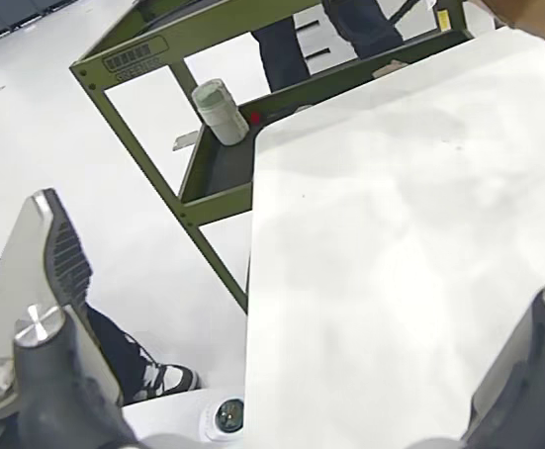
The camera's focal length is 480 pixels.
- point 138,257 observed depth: 1.70m
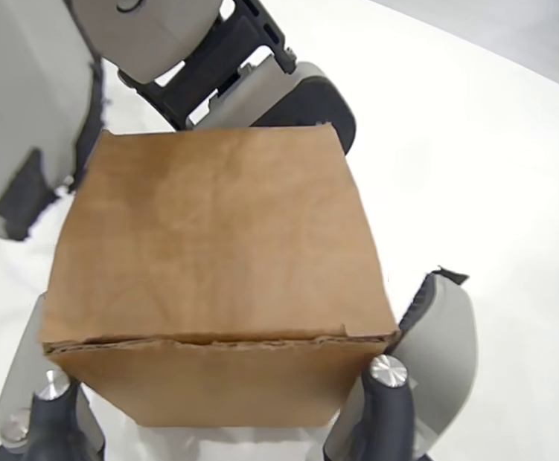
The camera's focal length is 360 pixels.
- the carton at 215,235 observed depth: 0.09m
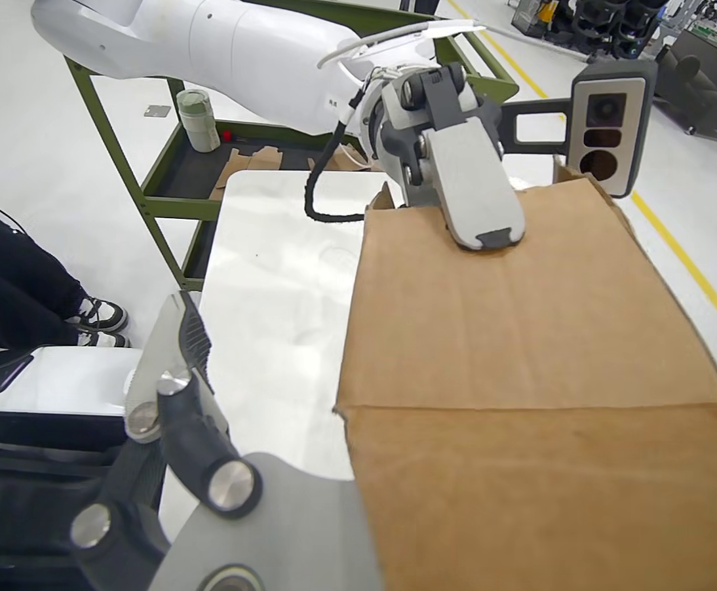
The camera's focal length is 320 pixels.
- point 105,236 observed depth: 1.14m
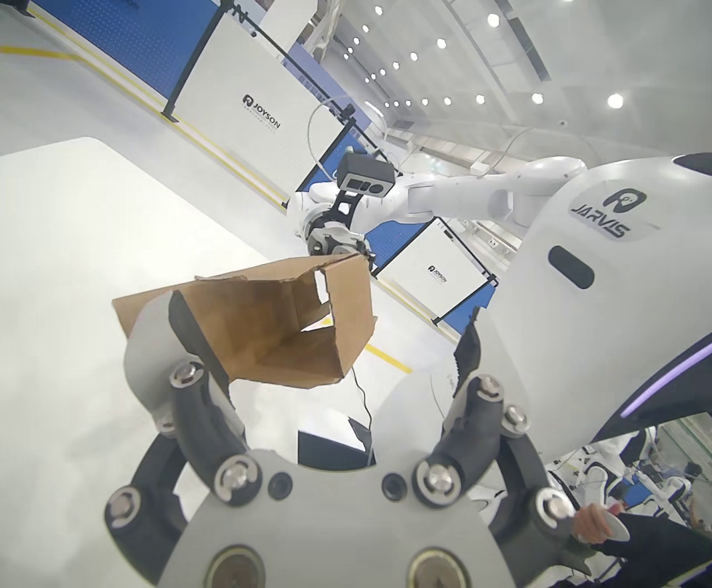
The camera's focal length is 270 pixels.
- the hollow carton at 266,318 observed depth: 0.23m
